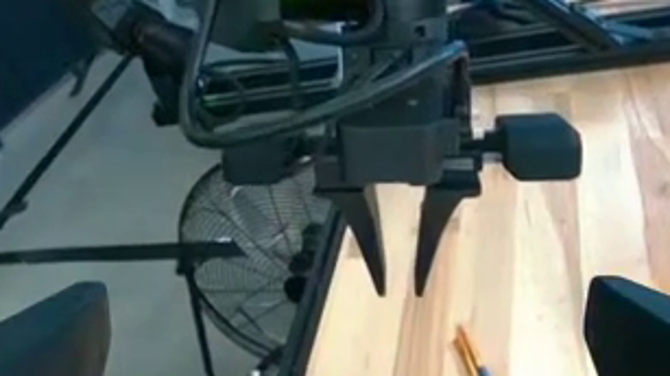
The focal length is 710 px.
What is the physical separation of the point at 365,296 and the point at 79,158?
7.774 feet

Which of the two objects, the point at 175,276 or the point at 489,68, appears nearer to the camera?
the point at 489,68

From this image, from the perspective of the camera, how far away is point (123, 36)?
0.776 metres

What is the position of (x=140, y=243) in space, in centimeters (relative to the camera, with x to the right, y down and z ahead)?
(-58.9, 16.8, 213.0)

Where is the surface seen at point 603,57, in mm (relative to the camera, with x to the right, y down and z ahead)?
(255, -124, 695)

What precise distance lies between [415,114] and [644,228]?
289 millimetres

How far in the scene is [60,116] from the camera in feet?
9.929

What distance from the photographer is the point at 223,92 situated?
84.2 cm

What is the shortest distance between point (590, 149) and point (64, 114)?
2.807 m

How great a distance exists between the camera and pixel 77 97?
3.153 m

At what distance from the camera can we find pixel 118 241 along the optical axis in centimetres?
217.0

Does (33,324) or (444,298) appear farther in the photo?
(444,298)

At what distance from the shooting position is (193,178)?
7.698ft

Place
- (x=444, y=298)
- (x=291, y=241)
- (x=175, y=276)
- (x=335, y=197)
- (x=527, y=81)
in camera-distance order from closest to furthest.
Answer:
(x=335, y=197) < (x=444, y=298) < (x=527, y=81) < (x=291, y=241) < (x=175, y=276)

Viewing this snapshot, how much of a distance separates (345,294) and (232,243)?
910 millimetres

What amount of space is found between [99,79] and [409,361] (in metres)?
3.044

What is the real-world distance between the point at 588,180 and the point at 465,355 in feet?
0.640

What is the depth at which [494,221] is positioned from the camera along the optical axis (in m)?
0.576

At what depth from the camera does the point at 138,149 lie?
102.57 inches

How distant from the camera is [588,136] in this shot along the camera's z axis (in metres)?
0.626

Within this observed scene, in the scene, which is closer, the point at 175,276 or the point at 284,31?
the point at 284,31

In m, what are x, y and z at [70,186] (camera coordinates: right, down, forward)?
(-0.957, -0.004, 2.533)

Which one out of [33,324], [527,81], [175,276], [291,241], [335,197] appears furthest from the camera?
[175,276]
